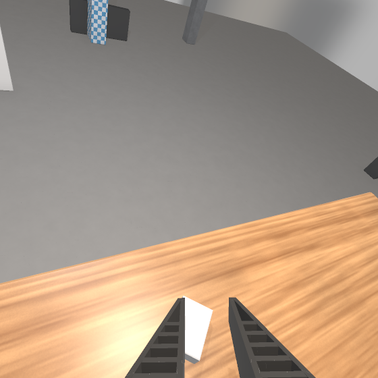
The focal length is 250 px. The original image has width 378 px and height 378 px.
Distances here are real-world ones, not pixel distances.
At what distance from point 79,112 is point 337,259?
140.4cm

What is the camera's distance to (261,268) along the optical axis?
0.211m

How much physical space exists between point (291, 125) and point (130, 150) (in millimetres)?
1422

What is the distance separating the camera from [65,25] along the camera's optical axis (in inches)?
81.36

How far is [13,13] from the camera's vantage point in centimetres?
193.1

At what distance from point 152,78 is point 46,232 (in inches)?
56.79

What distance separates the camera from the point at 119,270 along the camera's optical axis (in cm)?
17.4

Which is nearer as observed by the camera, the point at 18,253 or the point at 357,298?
the point at 357,298

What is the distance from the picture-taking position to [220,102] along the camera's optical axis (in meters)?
1.947

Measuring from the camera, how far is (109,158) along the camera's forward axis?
117.1 centimetres

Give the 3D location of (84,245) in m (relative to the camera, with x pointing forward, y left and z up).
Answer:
(0.853, 0.356, -0.195)

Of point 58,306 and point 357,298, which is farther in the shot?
point 357,298

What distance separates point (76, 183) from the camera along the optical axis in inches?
40.11

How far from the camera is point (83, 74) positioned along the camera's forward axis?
1621mm

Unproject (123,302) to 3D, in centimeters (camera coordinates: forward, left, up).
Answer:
(16.1, 4.2, -7.3)

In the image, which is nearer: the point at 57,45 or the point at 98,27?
the point at 57,45

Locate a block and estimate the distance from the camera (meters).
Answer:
[195, 328], 0.153 meters

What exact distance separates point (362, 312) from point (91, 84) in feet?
5.698
